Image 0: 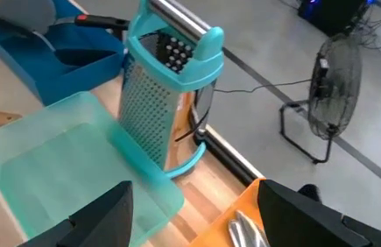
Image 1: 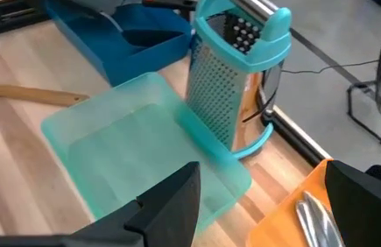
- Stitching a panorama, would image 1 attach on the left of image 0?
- yes
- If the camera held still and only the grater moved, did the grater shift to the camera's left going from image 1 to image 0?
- yes
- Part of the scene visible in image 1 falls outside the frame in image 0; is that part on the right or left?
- left
